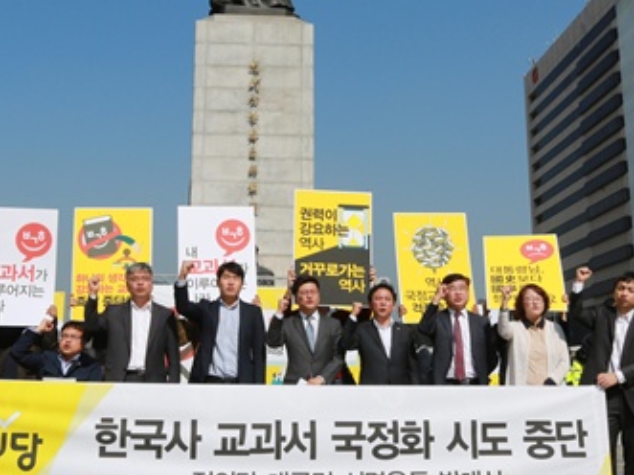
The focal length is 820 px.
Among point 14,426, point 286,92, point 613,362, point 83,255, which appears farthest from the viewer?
point 286,92

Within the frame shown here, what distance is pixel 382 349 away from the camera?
7.17 metres

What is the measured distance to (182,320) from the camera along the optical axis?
7456 mm

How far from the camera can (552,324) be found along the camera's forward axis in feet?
24.3

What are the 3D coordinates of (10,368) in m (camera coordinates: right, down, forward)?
(-2.84, 1.22, 7.46)

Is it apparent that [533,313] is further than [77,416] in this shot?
Yes

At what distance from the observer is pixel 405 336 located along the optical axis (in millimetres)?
7300

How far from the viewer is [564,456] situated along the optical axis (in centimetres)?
642

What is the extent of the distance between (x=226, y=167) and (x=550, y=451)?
11108mm

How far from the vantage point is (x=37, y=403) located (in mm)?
5860

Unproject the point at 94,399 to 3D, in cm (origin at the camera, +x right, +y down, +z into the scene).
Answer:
(-163, 118, 593)

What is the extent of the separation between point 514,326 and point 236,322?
2.39m

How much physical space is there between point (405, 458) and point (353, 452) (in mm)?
389

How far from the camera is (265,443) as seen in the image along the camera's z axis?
6.05 meters

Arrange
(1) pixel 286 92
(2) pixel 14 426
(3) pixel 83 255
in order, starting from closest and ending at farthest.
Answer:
(2) pixel 14 426 → (3) pixel 83 255 → (1) pixel 286 92

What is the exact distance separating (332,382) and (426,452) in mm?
1253

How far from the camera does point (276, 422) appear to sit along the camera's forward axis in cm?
610

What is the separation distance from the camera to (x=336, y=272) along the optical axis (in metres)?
10.8

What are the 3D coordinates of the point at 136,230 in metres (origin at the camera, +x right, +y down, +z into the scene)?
(-2.24, -0.08, 10.01)

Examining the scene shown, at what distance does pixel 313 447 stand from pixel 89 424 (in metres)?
1.64

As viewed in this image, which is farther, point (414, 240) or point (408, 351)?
point (414, 240)

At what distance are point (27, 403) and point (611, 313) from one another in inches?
187
